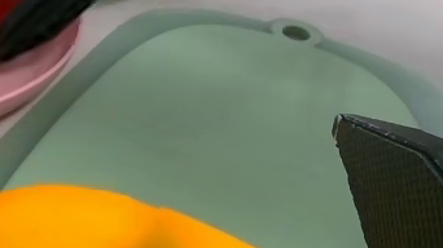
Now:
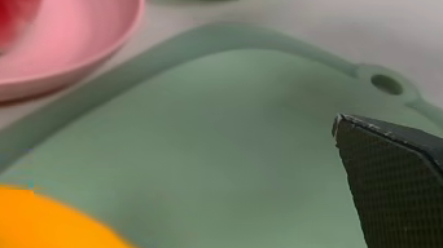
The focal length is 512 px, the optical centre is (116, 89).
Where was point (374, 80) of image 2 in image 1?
[285, 31]
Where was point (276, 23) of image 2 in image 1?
[194, 1]
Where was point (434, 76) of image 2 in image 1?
[331, 17]
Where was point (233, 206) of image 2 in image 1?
[208, 157]
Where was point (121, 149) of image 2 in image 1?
[104, 135]
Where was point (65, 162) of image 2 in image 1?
[62, 157]
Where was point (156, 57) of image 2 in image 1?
[105, 53]
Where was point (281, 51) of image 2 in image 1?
[205, 23]
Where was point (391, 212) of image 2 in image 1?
on the gripper
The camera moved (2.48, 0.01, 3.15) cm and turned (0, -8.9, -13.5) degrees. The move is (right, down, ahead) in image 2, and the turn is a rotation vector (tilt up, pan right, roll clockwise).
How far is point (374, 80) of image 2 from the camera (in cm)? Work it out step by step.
Same point in image 1: (285, 31)
Lens distortion: small
Without the rotation = (285, 31) rotated by (0, 8.9, 13.5) degrees = (388, 81)
Shift in x = 388 - 374 = 14 px
Pixels from centre = 388 - 116 = 272 px
Depth = (focal length * move right - pixels from centre * move ahead) / shift = (512 * 2.48 - 272 * 3.15) / 14 = (1269.76 - 856.8) / 14 = 412.96 / 14 = 29.5 cm
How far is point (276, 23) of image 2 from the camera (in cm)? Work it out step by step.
Same point in image 1: (194, 1)
Lens distortion: small
Without the rotation = (194, 1) rotated by (0, 8.9, 13.5) degrees = (297, 29)
Shift in x = 297 - 276 = 21 px
Pixels from centre = 297 - 116 = 181 px
Depth = (focal length * move right - pixels from centre * move ahead) / shift = (512 * 2.48 - 181 * 3.15) / 21 = (1269.76 - 570.15) / 21 = 699.61 / 21 = 33.3 cm
